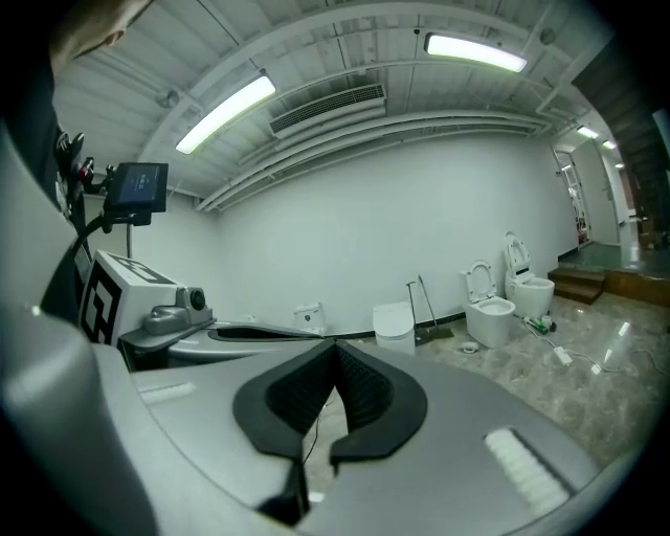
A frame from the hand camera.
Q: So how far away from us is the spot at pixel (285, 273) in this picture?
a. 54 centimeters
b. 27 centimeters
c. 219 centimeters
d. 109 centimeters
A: c. 219 centimeters
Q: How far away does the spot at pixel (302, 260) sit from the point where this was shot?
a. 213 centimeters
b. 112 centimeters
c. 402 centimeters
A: a. 213 centimeters
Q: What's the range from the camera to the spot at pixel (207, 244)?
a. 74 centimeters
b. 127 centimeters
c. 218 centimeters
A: c. 218 centimeters
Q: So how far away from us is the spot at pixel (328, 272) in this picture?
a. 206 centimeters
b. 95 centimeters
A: a. 206 centimeters
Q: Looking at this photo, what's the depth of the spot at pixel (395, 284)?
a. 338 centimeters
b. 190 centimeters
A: b. 190 centimeters
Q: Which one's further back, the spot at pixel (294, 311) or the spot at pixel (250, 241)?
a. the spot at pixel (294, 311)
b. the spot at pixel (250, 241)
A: b. the spot at pixel (250, 241)
